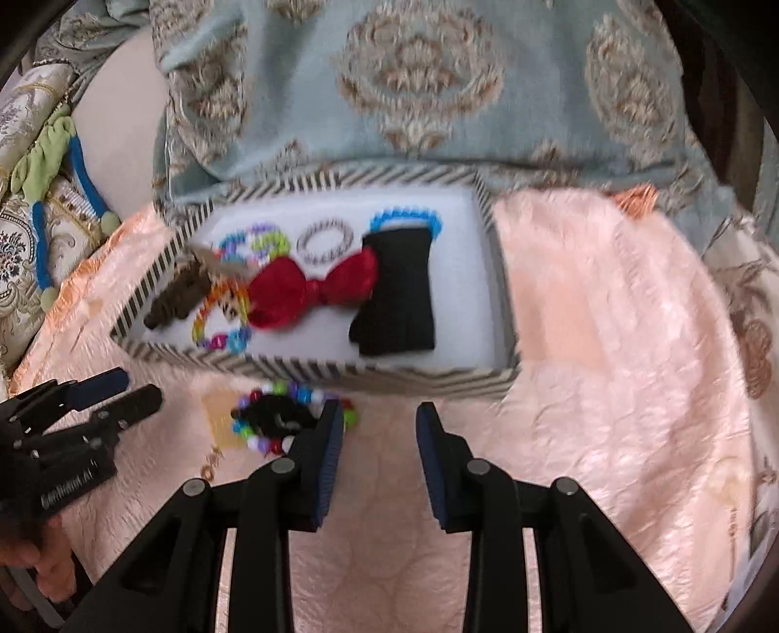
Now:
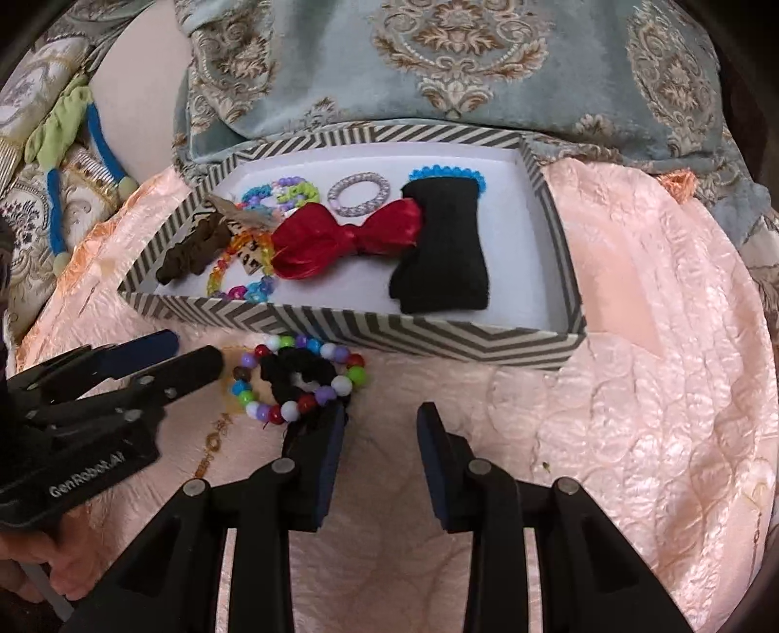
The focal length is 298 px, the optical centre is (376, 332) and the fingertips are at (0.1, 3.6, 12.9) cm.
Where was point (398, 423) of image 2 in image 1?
[364, 453]
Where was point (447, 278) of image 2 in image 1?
[399, 324]
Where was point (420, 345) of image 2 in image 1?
[377, 385]
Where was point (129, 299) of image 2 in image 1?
[121, 343]
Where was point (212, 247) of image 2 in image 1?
[194, 294]
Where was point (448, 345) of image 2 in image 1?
[400, 385]
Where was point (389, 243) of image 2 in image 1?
[349, 294]
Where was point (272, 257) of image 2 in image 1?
[248, 310]
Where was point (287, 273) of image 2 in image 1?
[262, 324]
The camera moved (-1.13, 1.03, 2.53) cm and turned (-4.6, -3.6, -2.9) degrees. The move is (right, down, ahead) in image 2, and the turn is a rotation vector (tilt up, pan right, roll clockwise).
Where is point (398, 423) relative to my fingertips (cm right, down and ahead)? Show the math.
Match in image 1: (364, 453)
Lens distortion: too large to triangulate
Depth by eye ≈ 13.0 cm
Right of the camera = (x - centre x) × depth / focal length = (398 - 376) × 13.0 / 298 = 1.0 cm
Down from the camera = (y - centre y) × depth / focal length = (423 - 332) × 13.0 / 298 = 4.0 cm
From the fingertips = (right, down, depth) - fingertips = (1.0, 4.0, 13.0) - (0.1, 3.6, 12.9) = (0.9, 0.4, 0.1) cm
If I closed now, would that point be between the fingertips? yes
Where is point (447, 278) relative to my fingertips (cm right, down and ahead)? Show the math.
Match in image 1: (399, 324)
Lens distortion: too large to triangulate
Depth by eye ≈ 14.0 cm
Right of the camera ≈ 3.5 cm
Down from the camera ≈ -2.6 cm
From the fingertips = (right, down, depth) - fingertips = (3.5, -2.6, 14.0) - (0.1, 3.6, 12.9) = (3.4, -6.2, 1.1) cm
If I closed now, would that point be between the fingertips? no
